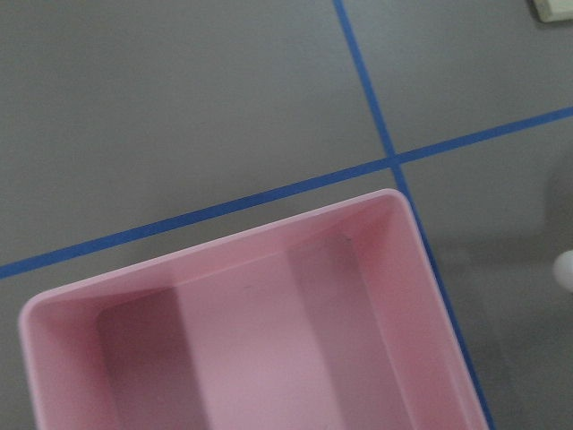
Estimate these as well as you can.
The camera is separated from the spot at (366, 151) by 15.7 inches.
The camera is separated from the spot at (501, 316) by 15.1 inches.
The camera is separated from the spot at (71, 84) by 14.4 inches.
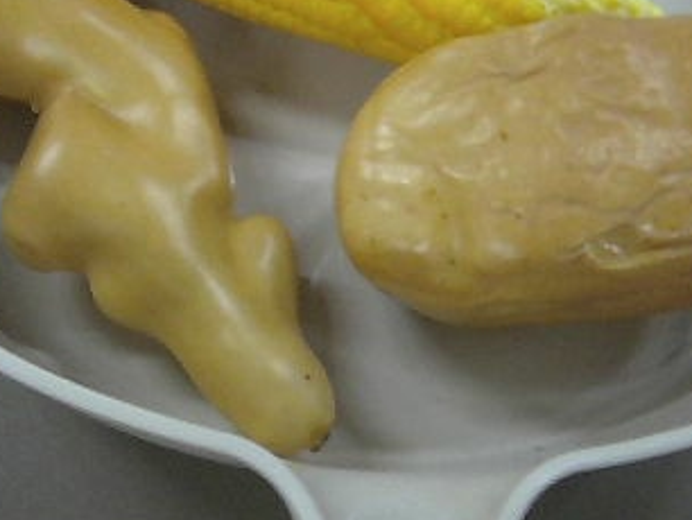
The camera is separated from the spot at (437, 412) by 8.6 inches.
The camera is separated from the spot at (487, 166) by 7.5 inches.
The camera is separated from the spot at (552, 342) by 8.9 inches.
